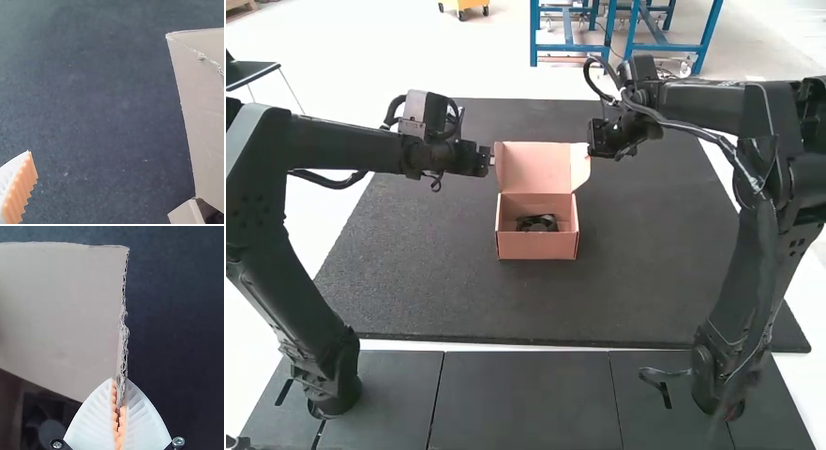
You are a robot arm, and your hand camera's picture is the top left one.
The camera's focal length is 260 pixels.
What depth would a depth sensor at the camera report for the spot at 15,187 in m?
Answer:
0.102 m
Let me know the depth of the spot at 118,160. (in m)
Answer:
0.295 m
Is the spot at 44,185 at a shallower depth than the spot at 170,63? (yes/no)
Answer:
Yes
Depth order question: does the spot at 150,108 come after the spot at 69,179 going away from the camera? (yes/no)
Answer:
Yes
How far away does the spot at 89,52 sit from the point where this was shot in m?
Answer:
0.383 m
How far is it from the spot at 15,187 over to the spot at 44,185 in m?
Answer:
0.186 m
